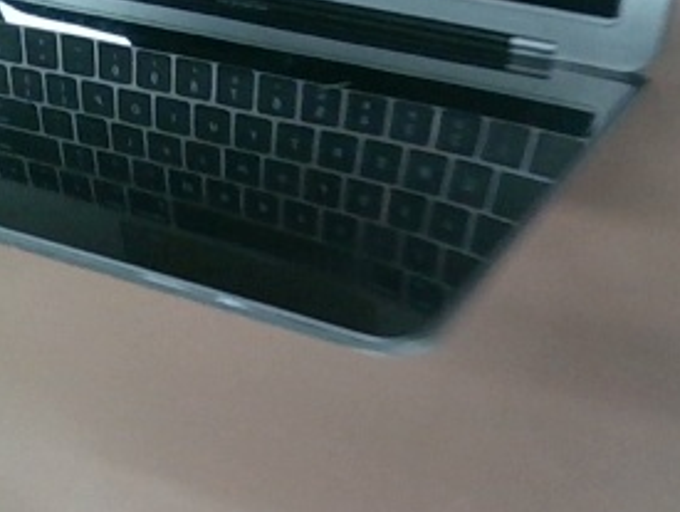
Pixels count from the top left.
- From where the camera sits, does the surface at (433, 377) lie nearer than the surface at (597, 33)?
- no
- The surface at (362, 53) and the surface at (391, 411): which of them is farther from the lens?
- the surface at (391, 411)
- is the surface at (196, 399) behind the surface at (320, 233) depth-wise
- yes
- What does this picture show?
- A blurry view of part of an open silver laptop with a dark keyboard, resting on a plain brownish-pink surface.
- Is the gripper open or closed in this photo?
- No gripper is visible, so it can't be told whether it is open or closed.
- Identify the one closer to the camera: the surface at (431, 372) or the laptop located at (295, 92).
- the laptop located at (295, 92)
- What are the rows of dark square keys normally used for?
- They are used for typing text and commands into a computer.
